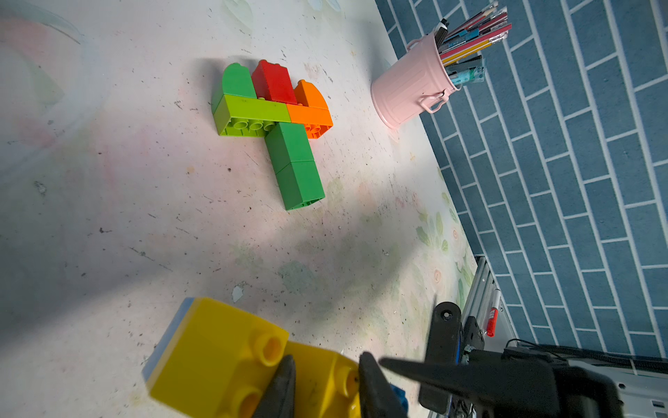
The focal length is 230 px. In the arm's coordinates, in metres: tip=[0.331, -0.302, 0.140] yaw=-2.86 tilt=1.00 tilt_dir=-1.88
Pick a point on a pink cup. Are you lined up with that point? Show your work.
Pink cup: pixel (416, 84)
Spot straight below the gripper: (326, 357)
Offset right in the picture ≈ 0.229 m
Offset up in the picture ≈ 0.327 m
Picture right, in the arm's axes = (cos(yaw), sin(yaw)) = (cos(-2.86), sin(-2.86)) = (-0.961, -0.278)
Picture up, in the arm's axes = (-sin(yaw), cos(yaw)) = (0.278, -0.961)
Move = offset right × picture right + offset up × picture up = 0.229 × (-0.961, -0.278) + 0.327 × (0.278, -0.961) = (-0.129, -0.378) m
Goal = tip + move = (0.331, -0.302) + (-0.129, -0.378) = (0.202, -0.680) m
Distance to move = √((-0.129)² + (-0.378)²) = 0.399 m
Lined up (within 0.02 m)? 0.399 ≥ 0.02, so no
